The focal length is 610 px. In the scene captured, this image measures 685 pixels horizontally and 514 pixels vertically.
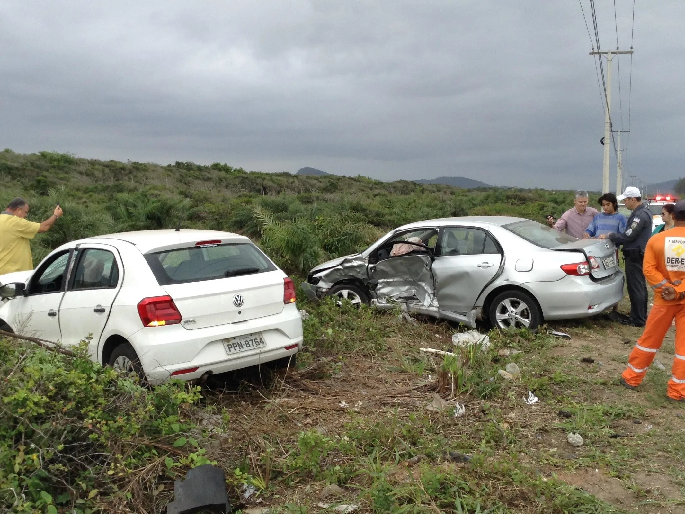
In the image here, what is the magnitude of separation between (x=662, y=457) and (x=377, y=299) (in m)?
4.66

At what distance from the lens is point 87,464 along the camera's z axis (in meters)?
3.77

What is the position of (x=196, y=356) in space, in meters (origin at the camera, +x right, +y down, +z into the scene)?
(-1.19, 0.81, 4.95)

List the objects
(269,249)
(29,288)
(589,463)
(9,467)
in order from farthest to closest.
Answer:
(269,249)
(29,288)
(589,463)
(9,467)

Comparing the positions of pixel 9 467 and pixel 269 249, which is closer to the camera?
pixel 9 467

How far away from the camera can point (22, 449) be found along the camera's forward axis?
3.45 meters

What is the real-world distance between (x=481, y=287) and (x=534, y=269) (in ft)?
2.31

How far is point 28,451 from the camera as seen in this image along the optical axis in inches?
141

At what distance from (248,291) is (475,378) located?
7.17 feet

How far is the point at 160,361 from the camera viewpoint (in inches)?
190

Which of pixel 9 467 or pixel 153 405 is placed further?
pixel 153 405

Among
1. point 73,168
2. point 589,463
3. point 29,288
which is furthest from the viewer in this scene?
point 73,168

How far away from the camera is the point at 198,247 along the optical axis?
5.57 meters

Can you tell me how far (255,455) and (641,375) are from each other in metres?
3.57

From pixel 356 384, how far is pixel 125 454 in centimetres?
262

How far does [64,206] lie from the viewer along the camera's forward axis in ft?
39.5

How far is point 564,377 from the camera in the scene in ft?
18.8

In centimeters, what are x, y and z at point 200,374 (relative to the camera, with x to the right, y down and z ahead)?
(-117, 96, 499)

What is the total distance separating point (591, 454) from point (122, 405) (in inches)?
128

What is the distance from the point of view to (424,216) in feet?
66.1

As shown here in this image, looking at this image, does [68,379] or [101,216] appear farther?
[101,216]

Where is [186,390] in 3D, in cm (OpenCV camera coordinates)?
(-132, 112, 510)

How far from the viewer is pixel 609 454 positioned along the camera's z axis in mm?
4239
